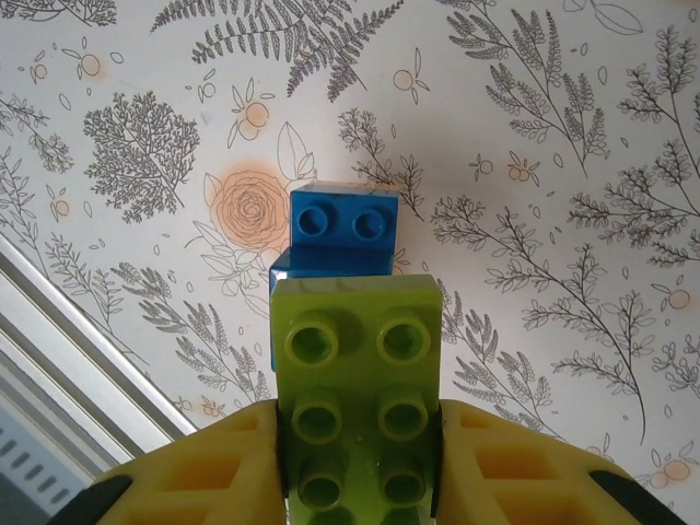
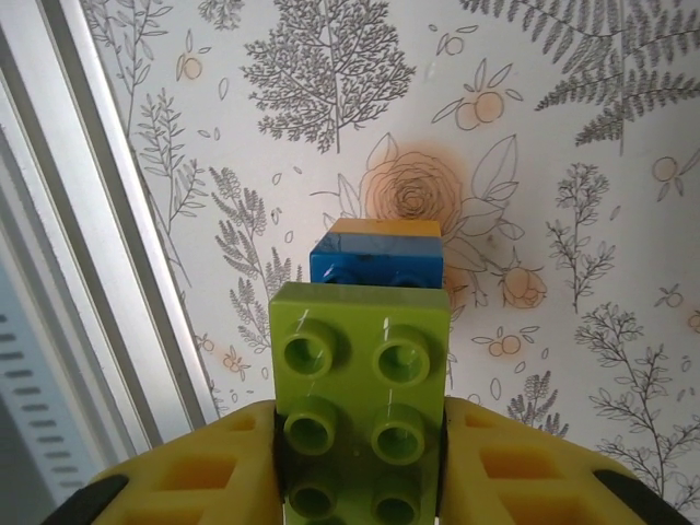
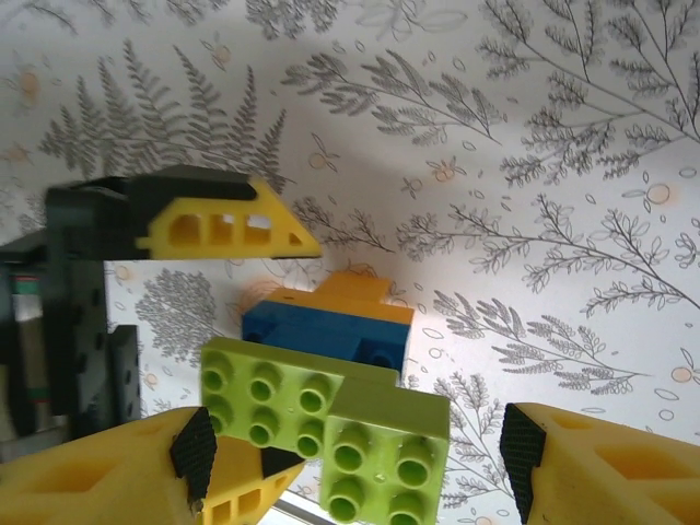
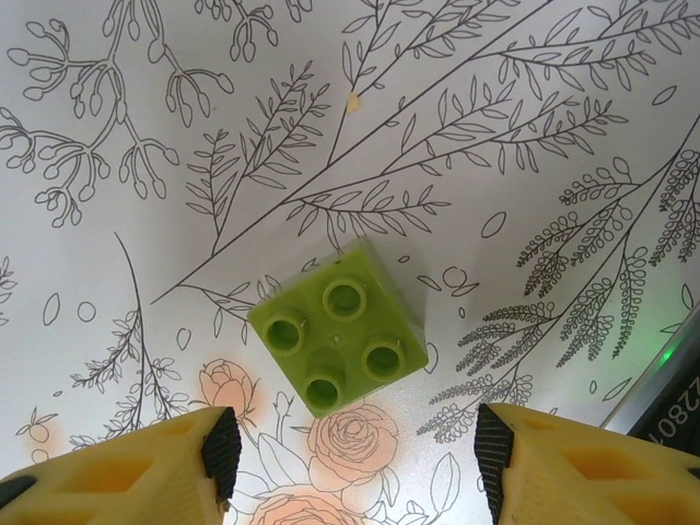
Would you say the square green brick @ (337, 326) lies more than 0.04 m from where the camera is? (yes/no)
Yes.
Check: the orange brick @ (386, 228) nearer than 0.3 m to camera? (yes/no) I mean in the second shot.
Yes.
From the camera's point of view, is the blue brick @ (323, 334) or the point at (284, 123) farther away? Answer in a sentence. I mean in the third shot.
Out of the point at (284, 123) and the blue brick @ (323, 334), the one further from the camera is the point at (284, 123).
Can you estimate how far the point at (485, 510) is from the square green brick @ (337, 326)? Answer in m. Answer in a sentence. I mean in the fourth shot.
The point at (485, 510) lies at a distance from the square green brick @ (337, 326) of about 0.079 m.
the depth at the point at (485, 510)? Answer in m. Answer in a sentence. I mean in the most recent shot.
Seen from the camera, the point at (485, 510) lies at a depth of 0.126 m.
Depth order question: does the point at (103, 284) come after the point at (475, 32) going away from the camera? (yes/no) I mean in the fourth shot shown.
Yes.
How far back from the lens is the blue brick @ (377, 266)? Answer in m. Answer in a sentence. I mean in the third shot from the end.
The camera is separated from the blue brick @ (377, 266) by 0.100 m.
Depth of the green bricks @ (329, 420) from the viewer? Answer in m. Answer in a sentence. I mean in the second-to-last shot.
The green bricks @ (329, 420) have a depth from the camera of 0.110 m.
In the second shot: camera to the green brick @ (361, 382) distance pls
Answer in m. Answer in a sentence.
The range from the camera to the green brick @ (361, 382) is 0.079 m.
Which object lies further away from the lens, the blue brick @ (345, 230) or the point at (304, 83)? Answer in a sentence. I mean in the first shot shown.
In terms of distance to the camera, between the blue brick @ (345, 230) and the point at (304, 83) the larger belongs to the point at (304, 83).
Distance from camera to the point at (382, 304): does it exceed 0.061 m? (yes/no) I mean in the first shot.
Yes.
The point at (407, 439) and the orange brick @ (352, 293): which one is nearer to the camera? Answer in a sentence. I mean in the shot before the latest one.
Of the point at (407, 439) and the orange brick @ (352, 293), the camera is closer to the point at (407, 439).
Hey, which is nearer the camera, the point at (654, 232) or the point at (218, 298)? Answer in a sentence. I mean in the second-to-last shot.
Looking at the point at (654, 232) and the point at (218, 298), what sits nearer the lens is the point at (654, 232).
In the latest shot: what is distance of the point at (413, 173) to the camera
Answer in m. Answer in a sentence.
In camera coordinates, the point at (413, 173) has a depth of 0.107 m.
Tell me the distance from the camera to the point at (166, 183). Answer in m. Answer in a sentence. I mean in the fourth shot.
In camera coordinates, the point at (166, 183) has a depth of 0.114 m.
